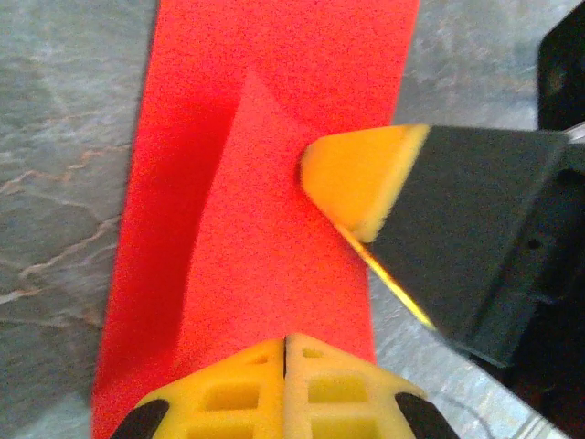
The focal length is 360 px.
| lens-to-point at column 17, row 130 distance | 2.7 inches |
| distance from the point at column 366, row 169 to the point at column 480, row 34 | 5.4 inches |
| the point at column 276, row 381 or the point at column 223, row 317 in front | The point at column 276, row 381 |
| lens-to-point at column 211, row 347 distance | 4.3 inches |
